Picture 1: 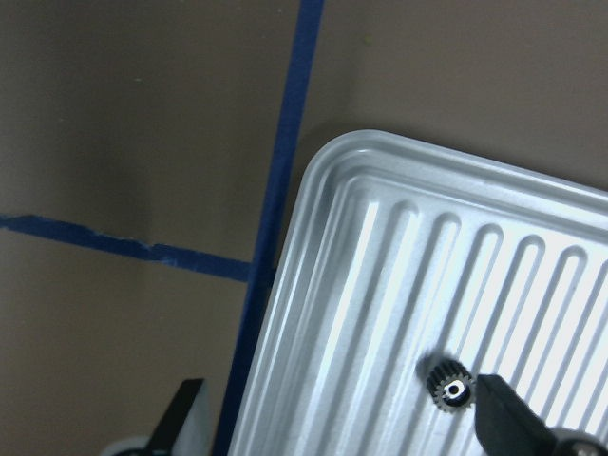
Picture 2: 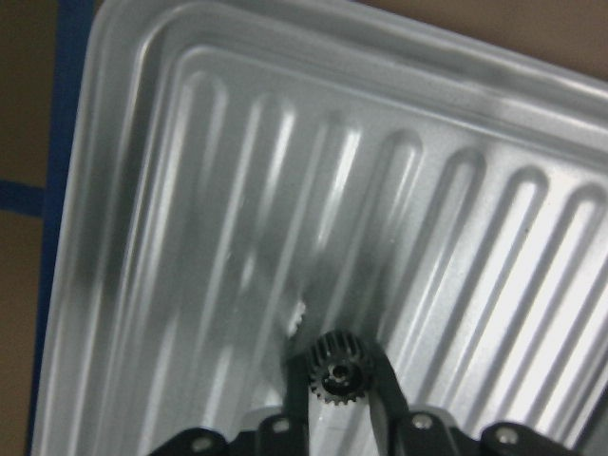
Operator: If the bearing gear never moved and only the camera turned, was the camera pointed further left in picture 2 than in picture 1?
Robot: no
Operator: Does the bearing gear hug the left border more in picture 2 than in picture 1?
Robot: yes
